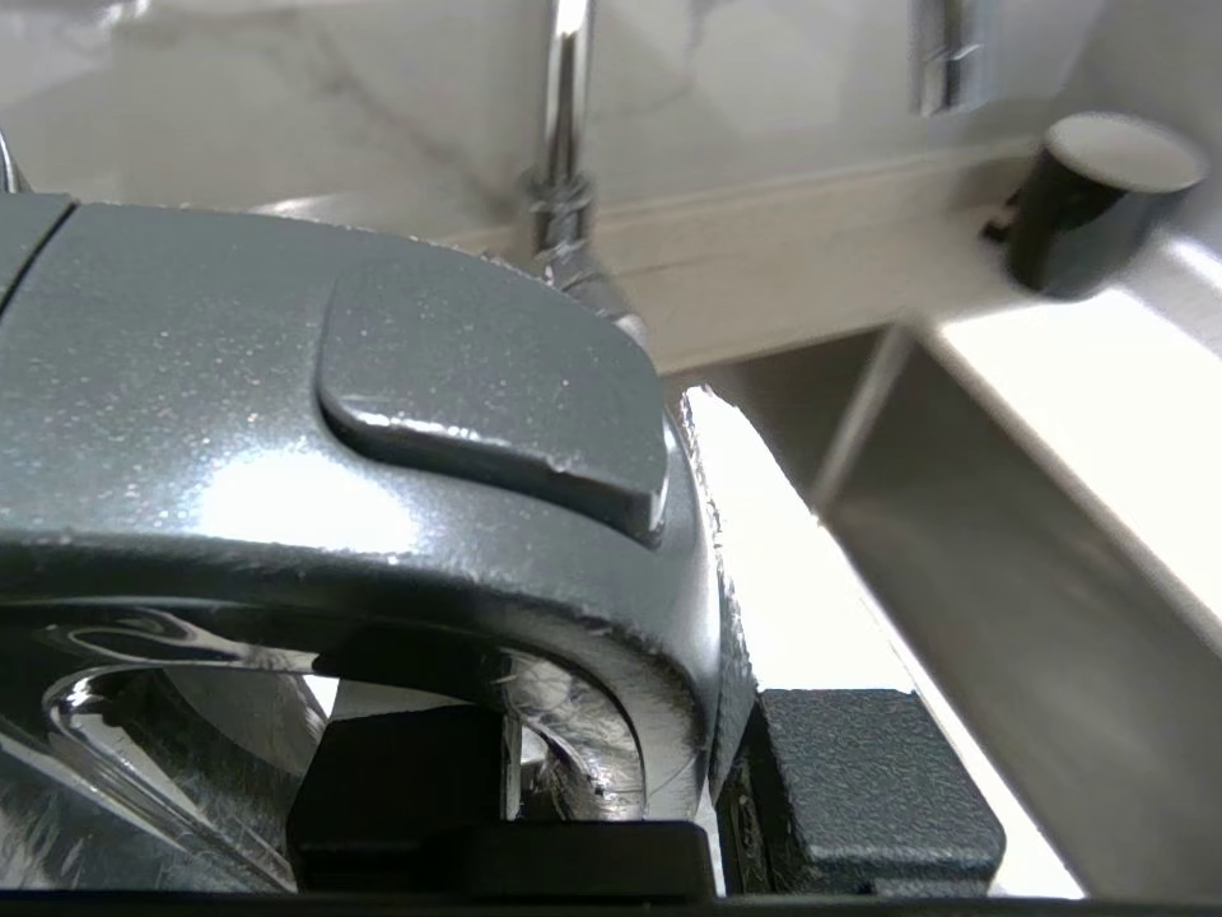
For the black mug to be centred across the width of the image, it must move to the left.
The black mug, as compared with the tap, is found further to the right in the image.
